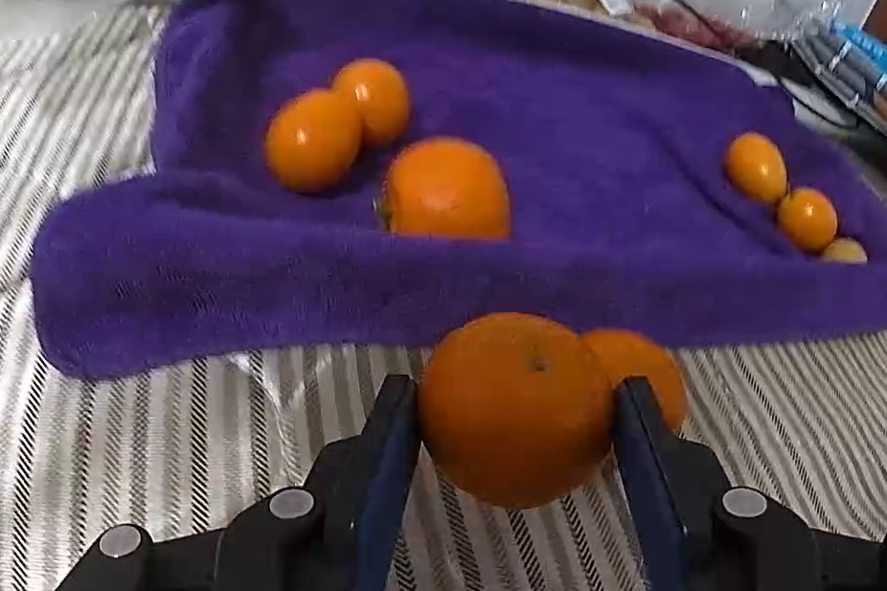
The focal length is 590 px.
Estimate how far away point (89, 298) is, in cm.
11.8
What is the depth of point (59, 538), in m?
0.090
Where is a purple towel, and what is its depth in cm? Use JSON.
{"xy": [574, 112], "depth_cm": 30.7}
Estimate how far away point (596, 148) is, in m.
0.286
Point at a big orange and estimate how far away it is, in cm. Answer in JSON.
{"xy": [514, 408], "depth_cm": 10.5}
